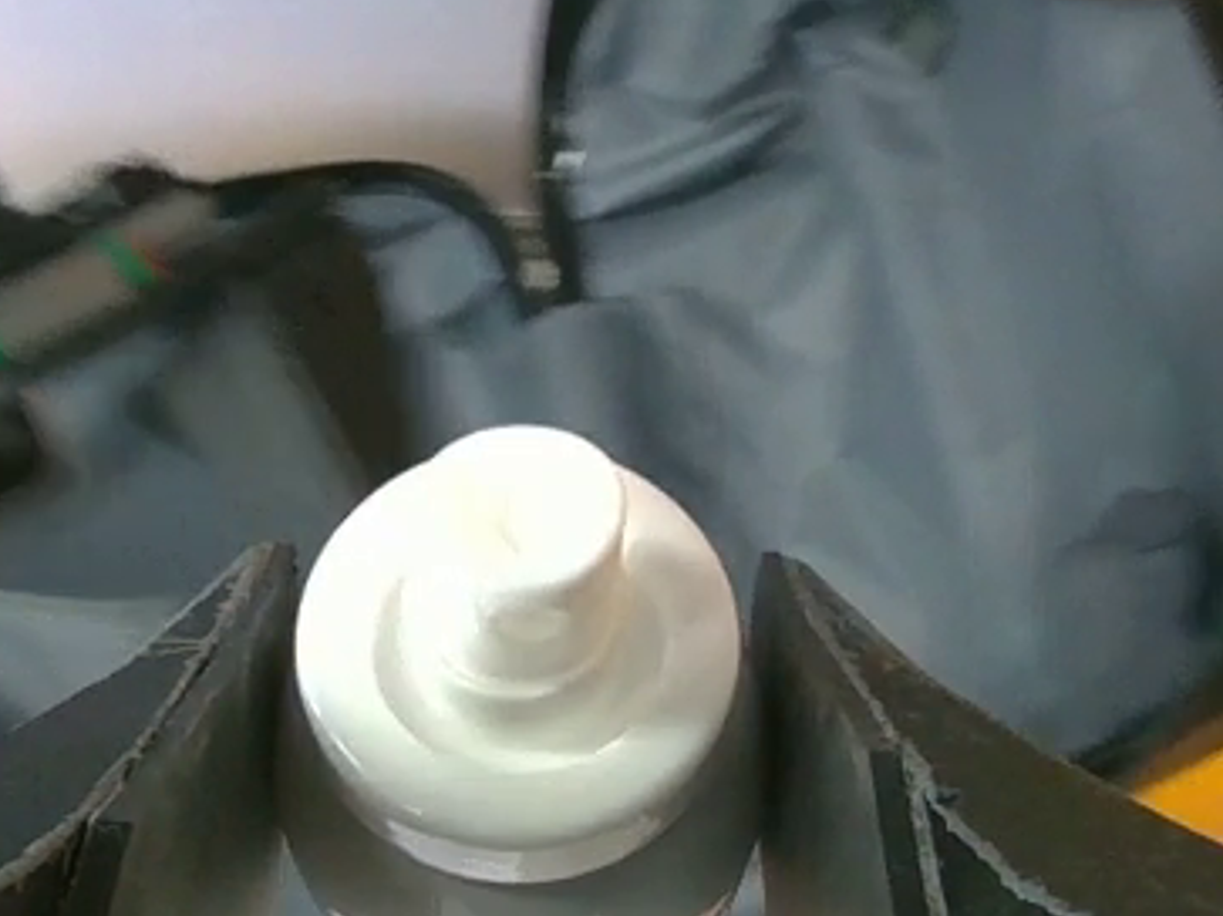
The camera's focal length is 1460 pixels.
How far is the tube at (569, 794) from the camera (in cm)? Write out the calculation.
Real size ≈ 3.8 cm
Edges: (287, 778), (755, 805)
Size in the image = √((755 - 287)² + (805 - 778)²) = 469 px
Distance = focal length · real size / size in the image = 1460 · 3.8 / 469 = 11.8 cm
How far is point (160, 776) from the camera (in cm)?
8.9
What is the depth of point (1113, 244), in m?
0.406
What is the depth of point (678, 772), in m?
0.105
